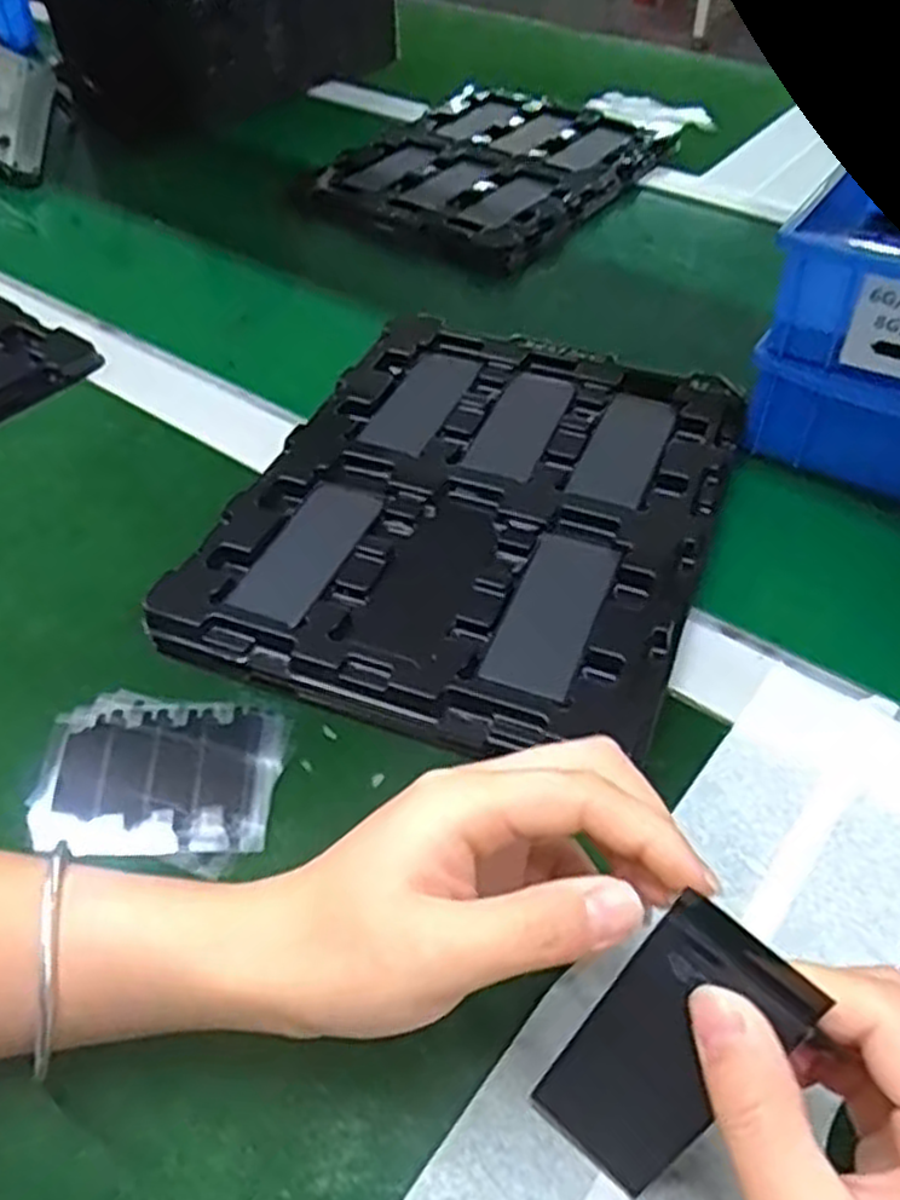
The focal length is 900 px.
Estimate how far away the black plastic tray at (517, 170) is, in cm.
75.9
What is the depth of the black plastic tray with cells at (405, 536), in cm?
44.9
